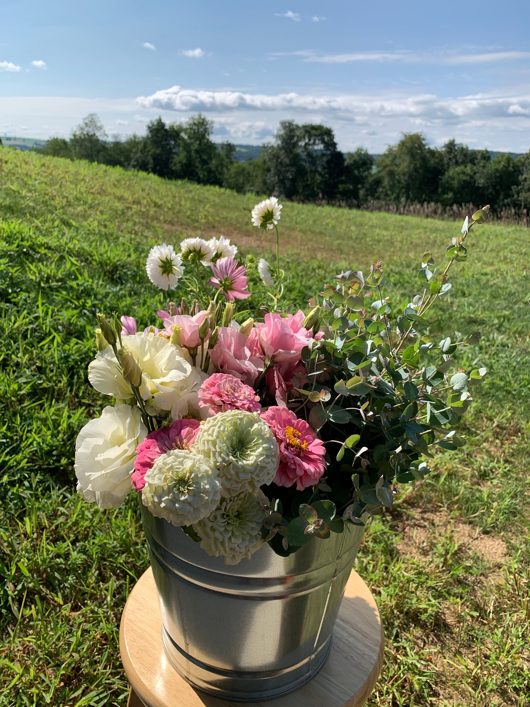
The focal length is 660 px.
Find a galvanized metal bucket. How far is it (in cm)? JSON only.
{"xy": [249, 610], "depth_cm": 65.9}
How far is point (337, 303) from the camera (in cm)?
73.1
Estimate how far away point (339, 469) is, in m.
0.686
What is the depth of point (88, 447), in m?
0.615
